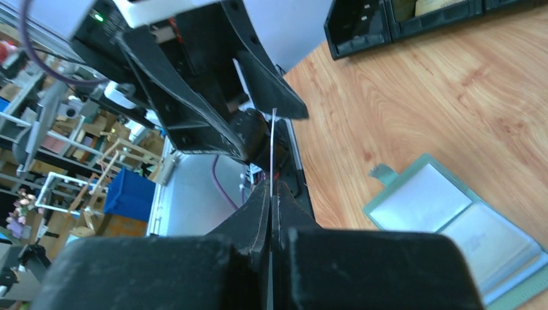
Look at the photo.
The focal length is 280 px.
How far does the spot at pixel column 74, row 172 lie from the point of view of this shot?
Looks like 3.514 meters.
hey which is further back, the spot at pixel column 432, row 116 or the spot at pixel column 307, row 97
I think the spot at pixel column 307, row 97.
Tell me how far into the scene the spot at pixel column 185, row 221 sits, measured from the camera.
It's roughly 0.721 meters from the lens.
Which lies at a shorter distance from the camera: the spot at pixel column 149, row 64 or the spot at pixel column 138, row 158?
Closer: the spot at pixel column 149, row 64
how far is it the spot at pixel column 75, row 186 to the spot at pixel column 432, row 116
Around 4.025 meters.
What's the spatial distance between the spot at pixel column 307, row 97 and the spot at pixel column 74, row 172?
I get 3.920 meters.
Tell me how far into the scene the spot at pixel column 75, row 186 sits, measured from the camera.
3.390 meters from the camera.
